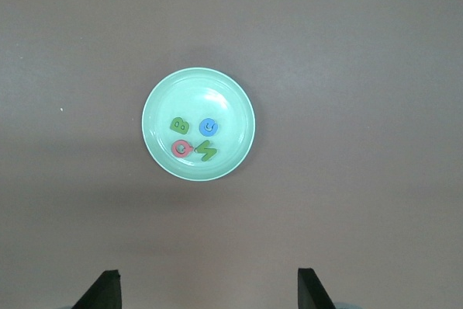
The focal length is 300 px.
The gripper needs to line up with the pale mint green shallow plate at (x=198, y=116); what side-to-side move does that take (cm)? Number only. Positive means right. -4.0
If the gripper moves 30 cm in the direction it points, is it still short of the pale mint green shallow plate at (x=198, y=116), or not? yes
